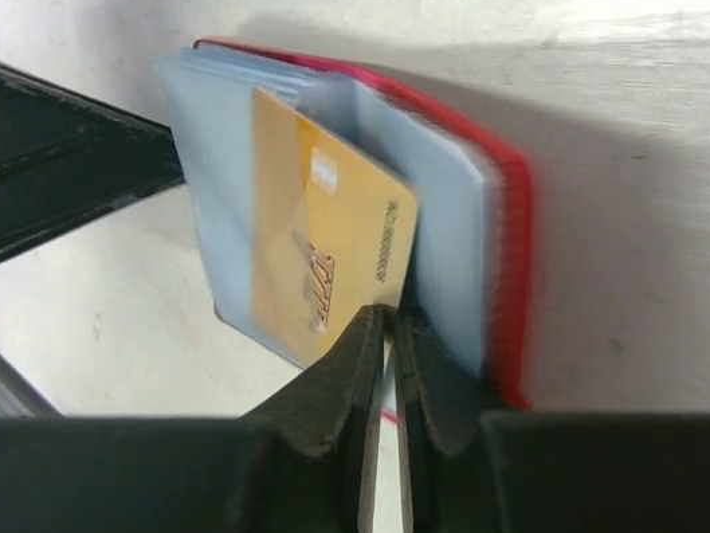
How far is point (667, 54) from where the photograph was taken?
9.8 cm

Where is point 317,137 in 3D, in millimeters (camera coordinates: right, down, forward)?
(-9, -30, 138)

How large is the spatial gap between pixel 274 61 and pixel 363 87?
0.120 ft

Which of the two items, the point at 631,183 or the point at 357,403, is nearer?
the point at 357,403

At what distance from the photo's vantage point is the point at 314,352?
172mm

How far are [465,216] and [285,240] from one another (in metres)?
0.068

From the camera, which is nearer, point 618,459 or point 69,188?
point 618,459

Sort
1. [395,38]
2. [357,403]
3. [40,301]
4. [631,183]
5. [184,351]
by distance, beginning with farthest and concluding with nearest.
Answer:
[40,301] → [184,351] → [395,38] → [631,183] → [357,403]

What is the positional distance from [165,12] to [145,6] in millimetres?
14

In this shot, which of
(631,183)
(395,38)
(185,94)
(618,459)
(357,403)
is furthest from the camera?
(185,94)

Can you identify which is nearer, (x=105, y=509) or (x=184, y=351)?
(x=105, y=509)

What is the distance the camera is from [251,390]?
0.791 feet

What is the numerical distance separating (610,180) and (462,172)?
31mm

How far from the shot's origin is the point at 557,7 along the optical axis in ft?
0.358

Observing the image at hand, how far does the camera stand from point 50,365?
449 mm

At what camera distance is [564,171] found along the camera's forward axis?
0.118 m

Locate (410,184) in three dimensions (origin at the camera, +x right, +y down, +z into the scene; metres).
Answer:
(0.012, -0.018, 0.125)

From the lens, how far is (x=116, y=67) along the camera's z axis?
0.244 meters

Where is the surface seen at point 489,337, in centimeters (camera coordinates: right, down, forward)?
(2.6, 1.4, 11.1)

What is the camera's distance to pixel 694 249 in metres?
0.104

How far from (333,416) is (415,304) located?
0.195ft

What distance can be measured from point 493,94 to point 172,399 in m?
0.238

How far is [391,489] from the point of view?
0.636ft
